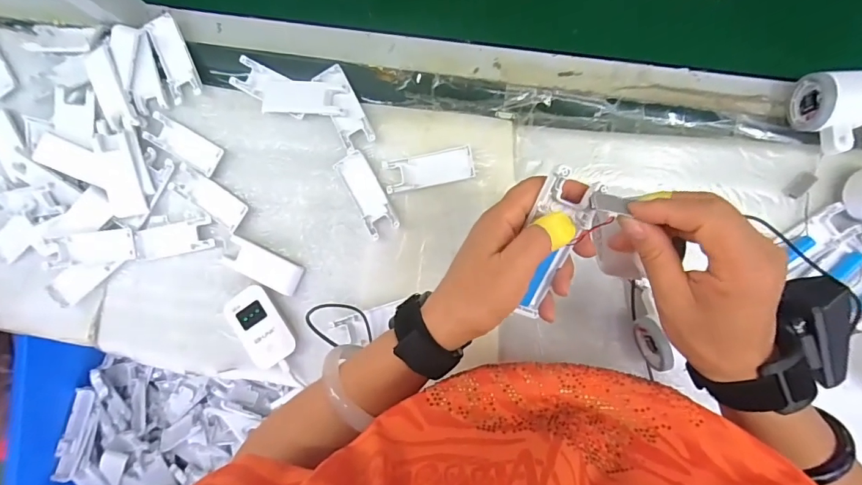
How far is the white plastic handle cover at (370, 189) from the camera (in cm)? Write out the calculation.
Edges: (352, 150), (395, 228)
True span ≈ 10.8 cm
Apparent span = sqrt((395 - 352)^2 + (228 - 150)^2) = 89 px
Focal length ≈ 440 px
Depth = focal length * true span / apparent span = 440 * 10.8 / 89 = 53.4 cm
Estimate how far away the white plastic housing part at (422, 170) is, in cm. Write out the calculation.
Edges: (386, 187), (475, 169)
True span ≈ 10.8 cm
Apparent span = sqrt((475 - 386)^2 + (187 - 169)^2) = 91 px
Depth = focal length * true span / apparent span = 440 * 10.8 / 91 = 52.2 cm
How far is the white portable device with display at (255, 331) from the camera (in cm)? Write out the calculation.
Edges: (240, 291), (282, 360)
True span ≈ 10.0 cm
Apparent span = sqrt((282 - 240)^2 + (360 - 291)^2) = 81 px
Depth = focal length * true span / apparent span = 440 * 10.0 / 81 = 54.3 cm
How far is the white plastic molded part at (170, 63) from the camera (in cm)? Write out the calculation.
Edges: (162, 13), (197, 94)
True span ≈ 11.4 cm
Apparent span = sqrt((197 - 162)^2 + (94 - 13)^2) = 88 px
Depth = focal length * true span / apparent span = 440 * 11.4 / 88 = 57.0 cm
